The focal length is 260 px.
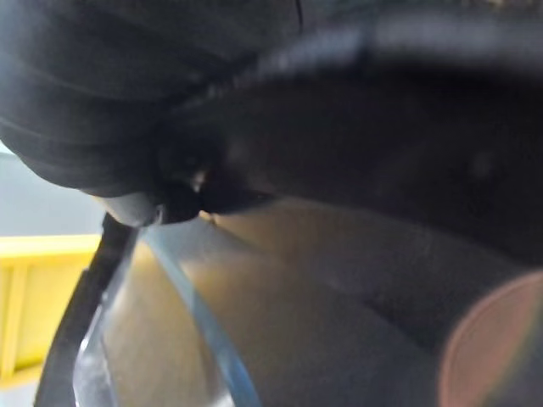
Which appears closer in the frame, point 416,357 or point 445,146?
point 445,146

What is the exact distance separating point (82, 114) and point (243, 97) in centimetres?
3.7

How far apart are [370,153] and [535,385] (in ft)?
0.281

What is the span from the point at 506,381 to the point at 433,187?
73mm

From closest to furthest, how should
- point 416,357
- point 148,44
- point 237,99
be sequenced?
point 148,44
point 237,99
point 416,357

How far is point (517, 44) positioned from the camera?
0.102 m

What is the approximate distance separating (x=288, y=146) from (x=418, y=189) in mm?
37

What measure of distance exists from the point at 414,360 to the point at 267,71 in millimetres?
109

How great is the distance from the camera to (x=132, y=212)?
87 millimetres

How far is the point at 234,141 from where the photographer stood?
79mm

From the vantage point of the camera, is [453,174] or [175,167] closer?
[453,174]

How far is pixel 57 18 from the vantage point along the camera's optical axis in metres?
0.037

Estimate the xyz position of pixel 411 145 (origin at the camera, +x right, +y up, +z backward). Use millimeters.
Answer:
(36, 17, -64)

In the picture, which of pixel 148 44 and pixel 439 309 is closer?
pixel 148 44

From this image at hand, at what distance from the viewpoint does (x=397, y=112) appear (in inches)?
2.49

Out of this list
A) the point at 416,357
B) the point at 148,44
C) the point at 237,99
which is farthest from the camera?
the point at 416,357

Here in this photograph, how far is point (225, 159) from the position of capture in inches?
3.32

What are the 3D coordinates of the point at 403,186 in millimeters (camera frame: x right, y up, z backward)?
(36, 7, -68)

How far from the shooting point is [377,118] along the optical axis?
0.065 metres

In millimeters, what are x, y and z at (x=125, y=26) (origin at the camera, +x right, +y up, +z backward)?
(-23, 30, -41)

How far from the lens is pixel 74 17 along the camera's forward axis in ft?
0.123

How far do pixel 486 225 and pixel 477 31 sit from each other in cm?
4.3

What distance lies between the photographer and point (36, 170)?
2.58 inches
